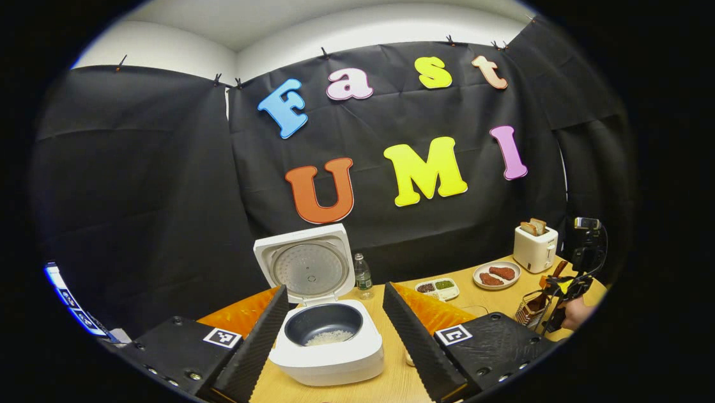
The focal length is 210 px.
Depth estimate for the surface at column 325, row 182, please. Around 86.6 cm
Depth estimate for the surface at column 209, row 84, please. Around 68.2 cm
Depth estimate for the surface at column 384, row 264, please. Around 82.4 cm
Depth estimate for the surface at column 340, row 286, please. Around 50.9 cm
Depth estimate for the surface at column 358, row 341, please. Around 32.3 cm
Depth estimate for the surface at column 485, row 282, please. Around 53.2 cm
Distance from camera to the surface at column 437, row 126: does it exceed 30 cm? Yes
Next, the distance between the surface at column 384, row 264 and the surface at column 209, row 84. Around 134.0 cm
